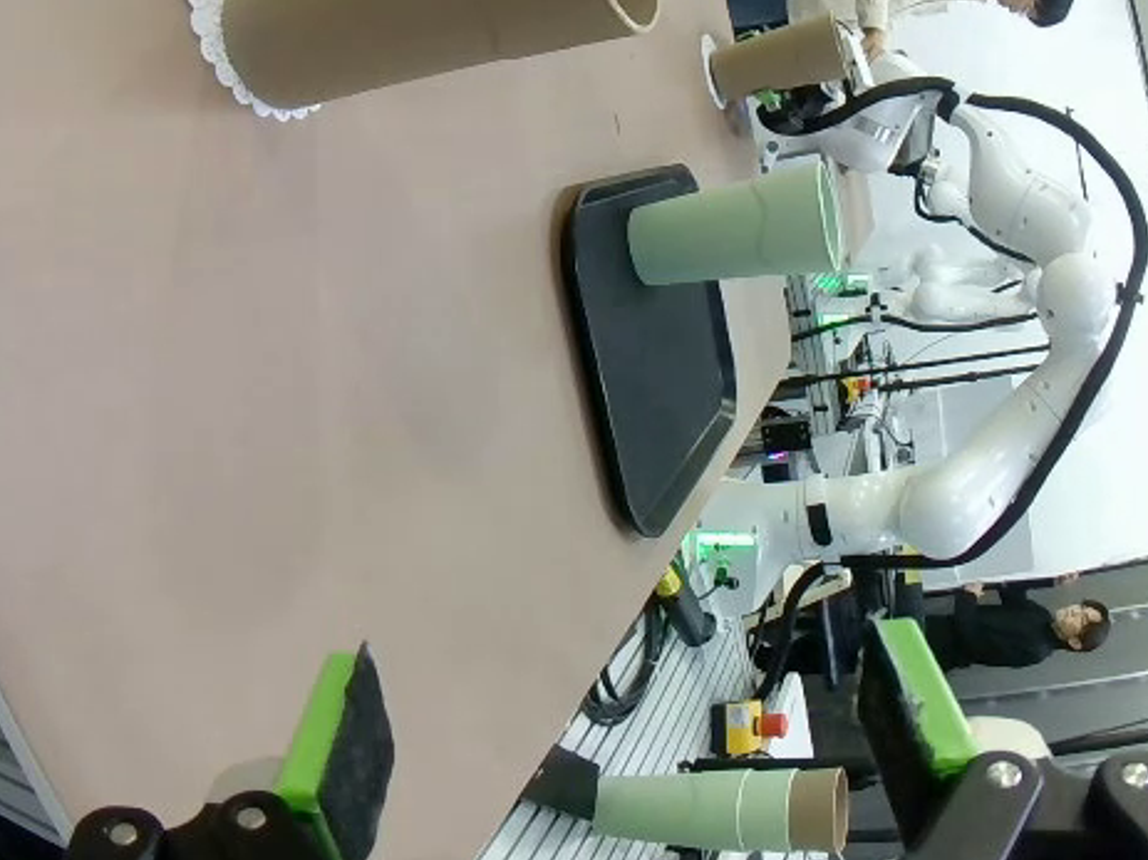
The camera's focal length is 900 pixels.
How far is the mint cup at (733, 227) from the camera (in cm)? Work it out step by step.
Real size ≈ 6.8 cm
Opposite edges: (730, 187), (738, 276)
Size in pixels = √((738 − 730)² + (276 − 187)²) = 89 px
Depth = focal length × real size / size in pixels = 900 × 6.8 / 89 = 68.8 cm
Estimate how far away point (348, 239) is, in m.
0.384
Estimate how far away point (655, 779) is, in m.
0.819
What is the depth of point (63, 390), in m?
0.237
